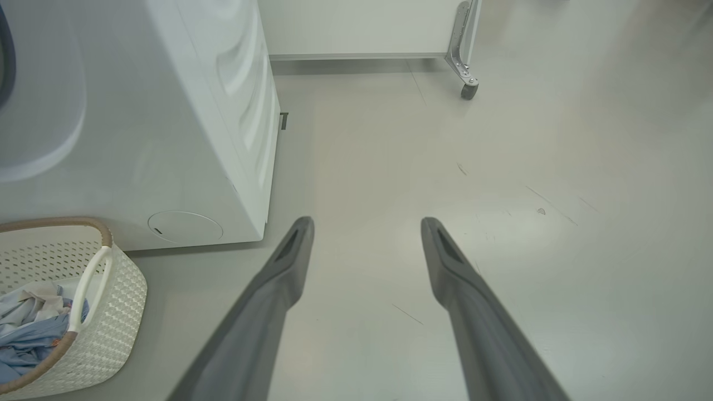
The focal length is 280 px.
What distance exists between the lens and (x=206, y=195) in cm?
40.5

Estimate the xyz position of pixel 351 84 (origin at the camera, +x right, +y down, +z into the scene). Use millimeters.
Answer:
(-6, -502, 987)

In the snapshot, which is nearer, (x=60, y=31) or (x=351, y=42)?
(x=60, y=31)

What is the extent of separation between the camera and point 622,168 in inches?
28.37

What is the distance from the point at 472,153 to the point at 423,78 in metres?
0.447

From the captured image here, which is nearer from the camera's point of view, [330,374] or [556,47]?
[330,374]

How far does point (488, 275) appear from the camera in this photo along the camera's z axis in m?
0.526

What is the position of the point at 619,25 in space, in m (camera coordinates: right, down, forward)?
(1.615, -1.189, 1.515)

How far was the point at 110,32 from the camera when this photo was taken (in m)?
0.226

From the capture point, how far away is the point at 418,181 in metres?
0.682

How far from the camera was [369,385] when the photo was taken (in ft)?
1.350

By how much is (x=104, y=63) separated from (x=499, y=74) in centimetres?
121.8

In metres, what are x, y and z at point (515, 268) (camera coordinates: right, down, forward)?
(0.324, 0.093, 0.536)

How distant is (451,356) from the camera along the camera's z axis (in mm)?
439

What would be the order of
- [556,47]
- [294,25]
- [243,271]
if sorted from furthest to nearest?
[556,47]
[294,25]
[243,271]

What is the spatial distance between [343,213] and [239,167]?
0.257 metres

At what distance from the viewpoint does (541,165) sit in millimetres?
724

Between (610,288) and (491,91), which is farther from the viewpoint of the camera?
(491,91)

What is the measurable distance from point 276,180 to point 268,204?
4.37 inches

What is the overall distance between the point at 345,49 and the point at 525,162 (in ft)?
2.254

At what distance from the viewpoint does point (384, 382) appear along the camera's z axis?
16.29 inches

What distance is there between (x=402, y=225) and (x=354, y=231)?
107 mm

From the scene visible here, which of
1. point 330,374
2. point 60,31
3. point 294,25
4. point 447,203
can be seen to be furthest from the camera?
point 294,25
